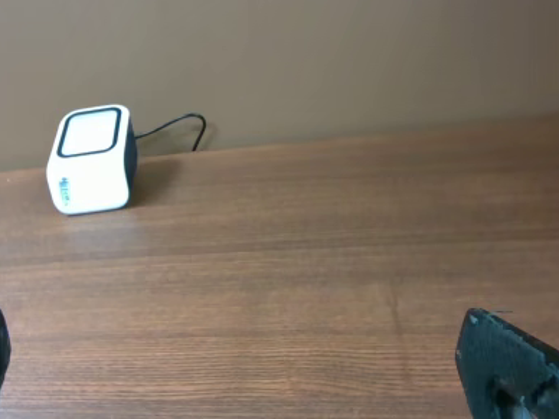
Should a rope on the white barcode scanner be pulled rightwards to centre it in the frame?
Yes.
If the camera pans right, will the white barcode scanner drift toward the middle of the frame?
No.
